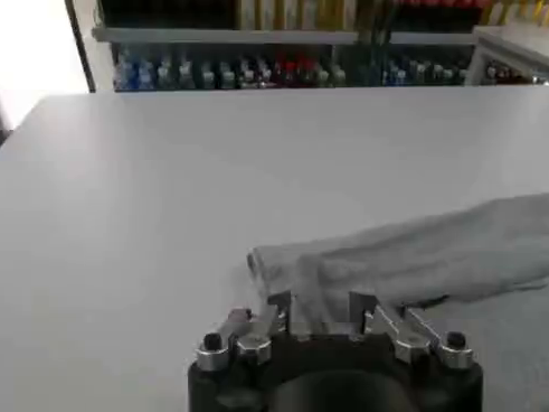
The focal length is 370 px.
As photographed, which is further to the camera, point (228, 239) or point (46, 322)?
point (228, 239)

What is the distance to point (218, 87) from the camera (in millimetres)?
1386

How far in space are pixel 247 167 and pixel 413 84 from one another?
1.29m

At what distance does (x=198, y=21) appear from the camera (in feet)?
4.09

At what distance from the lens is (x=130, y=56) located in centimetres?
145.1

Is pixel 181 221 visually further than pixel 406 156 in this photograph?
No

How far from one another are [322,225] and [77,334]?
0.721 feet

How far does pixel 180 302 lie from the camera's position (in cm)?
28.6

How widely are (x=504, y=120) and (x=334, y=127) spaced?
0.30 m

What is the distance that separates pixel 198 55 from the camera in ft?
4.80

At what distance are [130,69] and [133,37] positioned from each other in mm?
194

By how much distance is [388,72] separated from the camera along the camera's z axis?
4.958 feet

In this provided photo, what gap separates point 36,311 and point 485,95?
2.483 feet

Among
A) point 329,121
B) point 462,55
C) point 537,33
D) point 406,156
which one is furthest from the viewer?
point 462,55

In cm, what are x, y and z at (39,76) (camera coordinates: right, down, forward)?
(-110.1, -60.8, 181.7)

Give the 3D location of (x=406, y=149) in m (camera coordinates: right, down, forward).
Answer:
(0.181, -0.077, 0.494)

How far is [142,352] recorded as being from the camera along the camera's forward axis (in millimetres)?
253

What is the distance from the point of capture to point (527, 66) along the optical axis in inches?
42.46

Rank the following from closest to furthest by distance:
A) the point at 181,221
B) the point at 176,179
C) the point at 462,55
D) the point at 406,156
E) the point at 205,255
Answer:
the point at 205,255 < the point at 181,221 < the point at 176,179 < the point at 406,156 < the point at 462,55

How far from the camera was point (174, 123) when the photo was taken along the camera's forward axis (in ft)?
1.75

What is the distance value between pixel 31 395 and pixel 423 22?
1.59 metres

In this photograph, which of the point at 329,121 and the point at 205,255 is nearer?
the point at 205,255

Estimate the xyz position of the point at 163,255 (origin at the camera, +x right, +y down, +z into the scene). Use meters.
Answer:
(-0.095, 0.043, 0.325)
